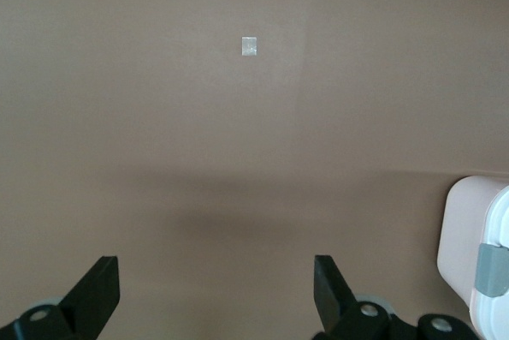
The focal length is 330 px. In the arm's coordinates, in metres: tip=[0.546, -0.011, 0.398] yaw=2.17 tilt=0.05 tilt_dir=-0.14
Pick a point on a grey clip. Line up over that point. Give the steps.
Grey clip: pixel (493, 265)
Spot straight below the gripper: (239, 144)
Gap right in the picture ≈ 0.330 m
Gap up in the picture ≈ -0.142 m
Picture right, in the arm's axes = (cos(yaw), sin(yaw)) = (cos(2.17), sin(2.17)) = (-0.564, 0.826)
Picture up, in the arm's axes = (-sin(yaw), cos(yaw)) = (-0.826, -0.564)
Move = gap right · picture right + gap up · picture up = 0.330 · (-0.564, 0.826) + (-0.142) · (-0.826, -0.564) = (-0.069, 0.353) m
Goal = tip + move = (0.546, -0.011) + (-0.069, 0.353) = (0.477, 0.342) m
Length of the move = √((-0.069)² + 0.353²) = 0.360 m
Lined up before the move (within 0.02 m)? 0.360 ≥ 0.02, so no
